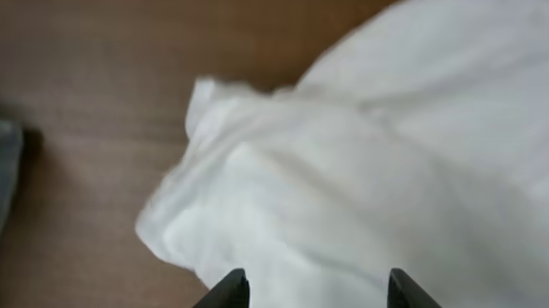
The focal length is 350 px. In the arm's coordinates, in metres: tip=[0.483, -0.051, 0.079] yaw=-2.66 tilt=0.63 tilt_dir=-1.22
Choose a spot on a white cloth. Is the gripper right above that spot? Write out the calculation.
White cloth: pixel (406, 163)
Spot straight below the gripper: (305, 257)
Gap right in the image ≈ 0.057 m
Gap up in the image ≈ 0.050 m
Image right, in the arm's axes = (cos(yaw), sin(yaw)) = (cos(-2.66), sin(-2.66)) = (-0.886, -0.463)
Image up, in the arm's axes = (-sin(yaw), cos(yaw)) = (0.463, -0.886)
Move = gap right · image right + gap up · image up = 0.057 · (-0.886, -0.463) + 0.050 · (0.463, -0.886) = (-0.027, -0.071) m
Goal = tip + move = (0.483, -0.051) + (-0.027, -0.071) = (0.456, -0.122) m
Length of the move = √((-0.027)² + (-0.071)²) = 0.076 m
Lined up (within 0.02 m)? 0.076 ≥ 0.02, so no
